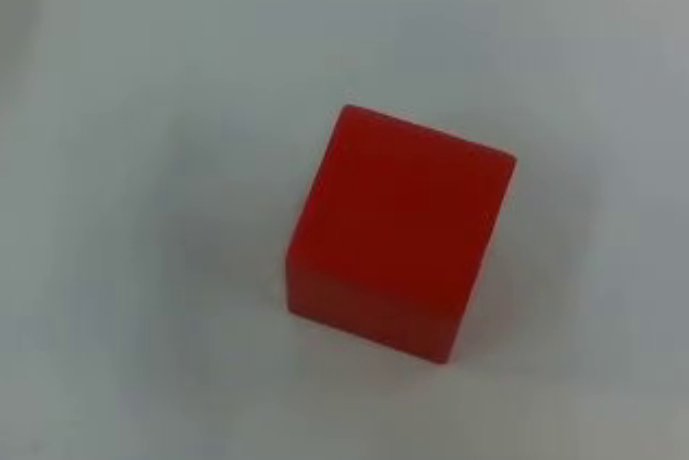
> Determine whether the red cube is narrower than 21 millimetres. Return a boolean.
False
